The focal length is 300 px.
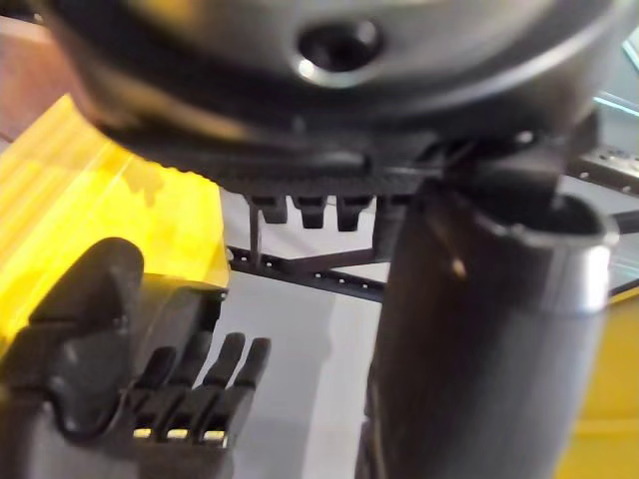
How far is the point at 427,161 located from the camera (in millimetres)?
56

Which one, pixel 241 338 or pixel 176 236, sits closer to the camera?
pixel 241 338

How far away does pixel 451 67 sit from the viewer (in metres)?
0.04

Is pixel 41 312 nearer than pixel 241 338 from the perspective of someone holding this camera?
Yes

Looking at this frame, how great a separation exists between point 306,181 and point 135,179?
202 millimetres

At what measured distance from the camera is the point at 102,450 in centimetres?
9.5

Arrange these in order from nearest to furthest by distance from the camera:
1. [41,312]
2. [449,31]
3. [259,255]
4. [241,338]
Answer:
[449,31] < [41,312] < [241,338] < [259,255]

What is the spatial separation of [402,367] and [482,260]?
0.096 feet

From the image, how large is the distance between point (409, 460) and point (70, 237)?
0.643 ft

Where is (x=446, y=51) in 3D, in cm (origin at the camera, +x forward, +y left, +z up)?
(4.4, -1.7, 3.0)

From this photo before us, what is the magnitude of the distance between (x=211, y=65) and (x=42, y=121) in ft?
0.68

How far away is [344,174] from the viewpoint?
0.196ft

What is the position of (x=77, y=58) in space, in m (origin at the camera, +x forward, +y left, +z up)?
(0.046, 0.040, 0.031)

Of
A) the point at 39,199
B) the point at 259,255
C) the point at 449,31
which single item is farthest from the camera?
the point at 259,255

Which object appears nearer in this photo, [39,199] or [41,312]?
[41,312]

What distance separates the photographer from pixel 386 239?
111 millimetres

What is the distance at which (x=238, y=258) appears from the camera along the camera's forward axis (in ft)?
2.15

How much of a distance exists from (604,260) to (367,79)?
4.5 centimetres

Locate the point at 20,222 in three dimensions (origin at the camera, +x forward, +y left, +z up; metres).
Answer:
(0.144, 0.152, 0.016)

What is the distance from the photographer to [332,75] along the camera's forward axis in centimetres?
4.7

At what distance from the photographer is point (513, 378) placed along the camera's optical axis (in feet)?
0.16

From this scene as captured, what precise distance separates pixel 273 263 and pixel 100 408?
22.09 inches

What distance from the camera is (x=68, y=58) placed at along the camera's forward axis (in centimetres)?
4.7
